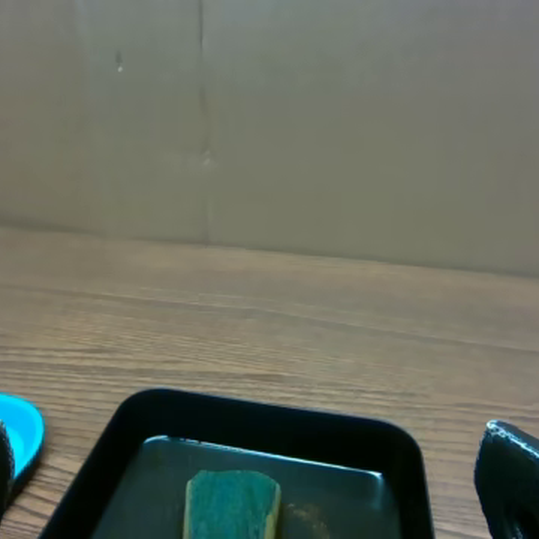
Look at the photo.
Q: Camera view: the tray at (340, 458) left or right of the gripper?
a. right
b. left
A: a
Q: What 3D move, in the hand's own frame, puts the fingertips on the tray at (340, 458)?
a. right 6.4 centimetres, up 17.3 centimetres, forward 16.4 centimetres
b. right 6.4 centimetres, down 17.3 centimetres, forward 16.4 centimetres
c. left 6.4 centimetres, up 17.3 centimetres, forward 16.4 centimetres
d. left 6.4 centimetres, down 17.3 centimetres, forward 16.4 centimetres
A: b
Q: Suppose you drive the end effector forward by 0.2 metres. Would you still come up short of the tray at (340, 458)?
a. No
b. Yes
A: a
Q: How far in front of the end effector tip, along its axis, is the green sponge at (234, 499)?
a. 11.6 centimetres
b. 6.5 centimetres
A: a
